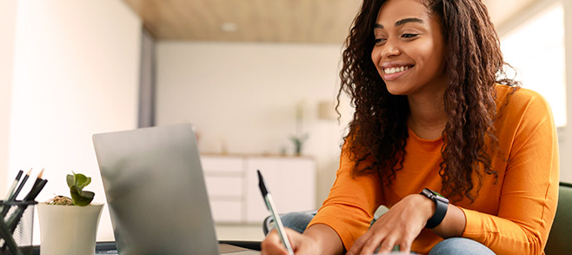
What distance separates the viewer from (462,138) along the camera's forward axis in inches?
41.6

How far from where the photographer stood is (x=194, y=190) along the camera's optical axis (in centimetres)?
67

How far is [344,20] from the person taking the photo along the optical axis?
5332mm

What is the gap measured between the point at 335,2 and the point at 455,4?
3.70 metres

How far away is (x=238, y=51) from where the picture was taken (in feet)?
21.5

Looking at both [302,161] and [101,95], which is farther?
[302,161]

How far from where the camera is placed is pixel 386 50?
1.13 m

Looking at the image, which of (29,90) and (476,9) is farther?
(29,90)

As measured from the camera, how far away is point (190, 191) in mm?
679

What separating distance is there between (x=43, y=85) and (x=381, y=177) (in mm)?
2772

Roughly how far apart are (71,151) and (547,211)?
3450 mm

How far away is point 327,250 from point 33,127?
9.14 feet

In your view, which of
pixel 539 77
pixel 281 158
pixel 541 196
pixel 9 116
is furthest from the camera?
pixel 281 158

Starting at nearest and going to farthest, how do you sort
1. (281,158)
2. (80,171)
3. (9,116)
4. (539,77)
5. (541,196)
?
(541,196) < (9,116) < (80,171) < (539,77) < (281,158)

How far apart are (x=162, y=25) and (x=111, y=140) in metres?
5.12

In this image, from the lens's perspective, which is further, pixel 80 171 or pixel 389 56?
pixel 80 171

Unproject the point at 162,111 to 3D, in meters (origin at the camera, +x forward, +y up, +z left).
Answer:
(6.49, 0.21, 1.67)

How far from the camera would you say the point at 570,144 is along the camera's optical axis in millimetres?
3799

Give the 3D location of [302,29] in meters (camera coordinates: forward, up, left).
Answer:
(5.73, 1.18, -0.19)

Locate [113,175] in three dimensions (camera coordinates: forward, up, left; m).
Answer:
(0.88, -0.09, 0.32)

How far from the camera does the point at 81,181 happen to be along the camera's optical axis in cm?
92

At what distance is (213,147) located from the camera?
643cm

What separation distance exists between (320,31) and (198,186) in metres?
5.37
